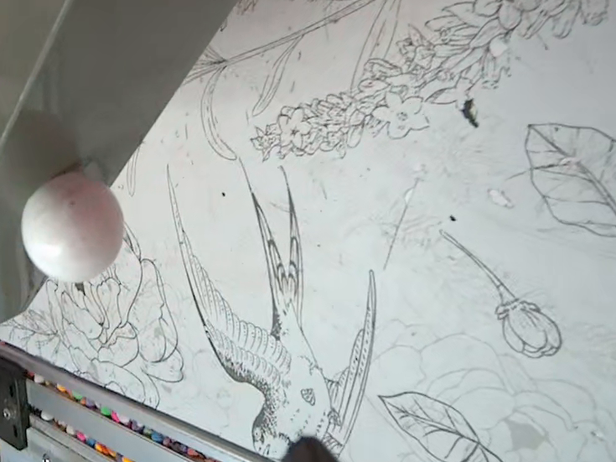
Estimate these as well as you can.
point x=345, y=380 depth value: 319 millimetres
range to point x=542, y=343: 275 millimetres
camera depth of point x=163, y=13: 117 millimetres
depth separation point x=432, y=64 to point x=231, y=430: 97 millimetres
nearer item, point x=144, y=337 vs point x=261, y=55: point x=261, y=55
